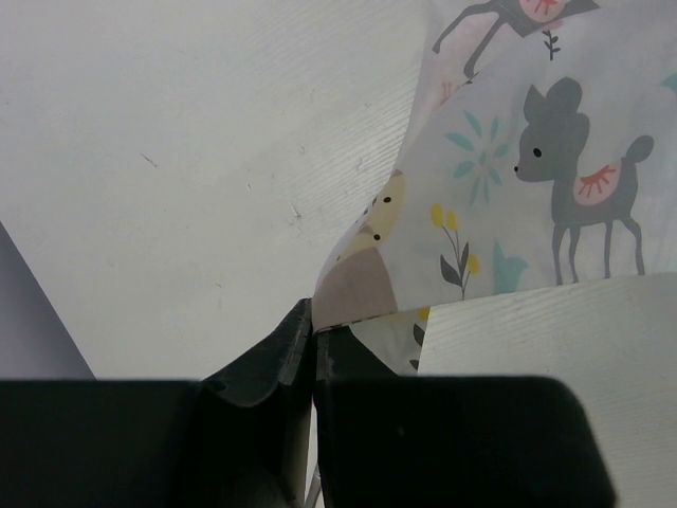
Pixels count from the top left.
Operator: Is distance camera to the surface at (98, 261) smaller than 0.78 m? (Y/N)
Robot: Y
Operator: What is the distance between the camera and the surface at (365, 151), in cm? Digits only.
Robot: 27.7
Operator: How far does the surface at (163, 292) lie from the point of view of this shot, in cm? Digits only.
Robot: 36.4
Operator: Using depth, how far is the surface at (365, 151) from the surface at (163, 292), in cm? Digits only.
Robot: 21.8
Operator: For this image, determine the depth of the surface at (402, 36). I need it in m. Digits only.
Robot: 0.250
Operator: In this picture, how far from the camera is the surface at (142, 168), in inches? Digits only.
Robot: 13.2
